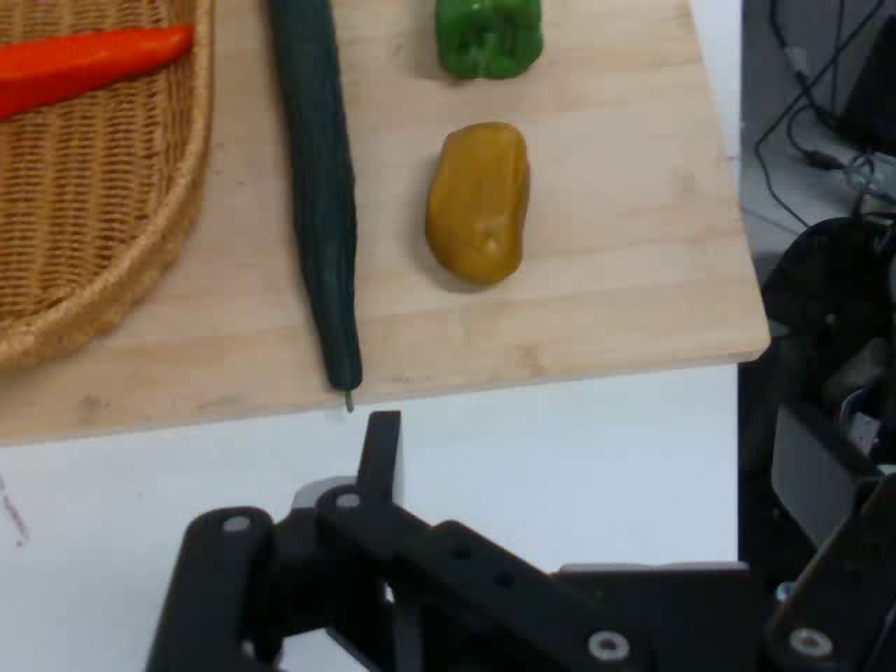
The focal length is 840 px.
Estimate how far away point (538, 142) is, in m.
0.509
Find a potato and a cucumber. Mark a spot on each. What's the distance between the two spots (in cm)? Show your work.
Potato: pixel (480, 199), depth: about 45.3 cm
Cucumber: pixel (319, 182), depth: about 47.4 cm
Offset across the image: about 9.0 cm
Depth offset = 47.4 - 45.3 = 2.1 cm
Straight-line distance = sqrt(offset across the image^2 + depth offset^2) = sqrt(9.0^2 + 2.1^2) = 9.2 cm
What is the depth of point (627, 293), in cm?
47.3
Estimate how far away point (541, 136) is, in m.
0.511
